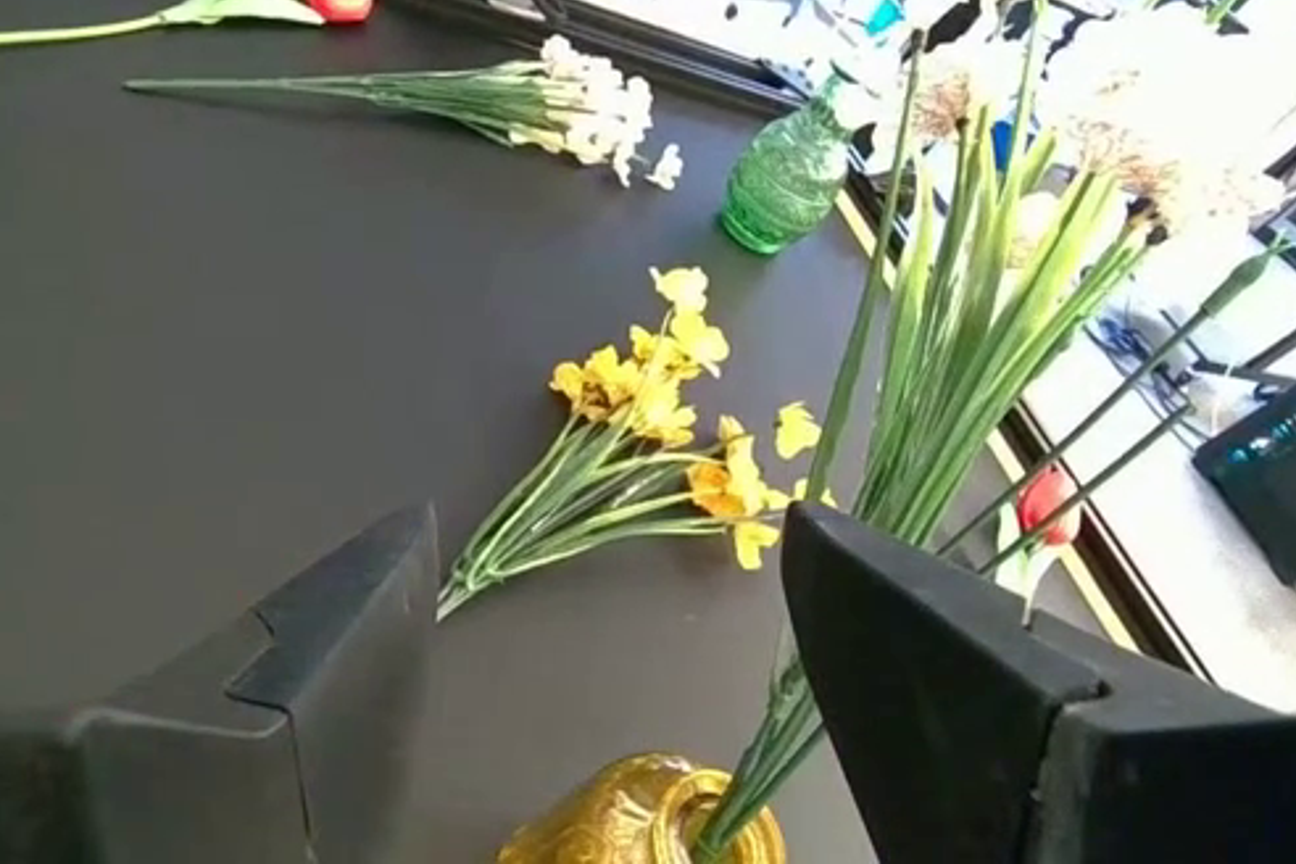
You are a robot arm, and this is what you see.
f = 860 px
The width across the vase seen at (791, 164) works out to 72 mm.
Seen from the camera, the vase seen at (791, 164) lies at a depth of 581 mm.
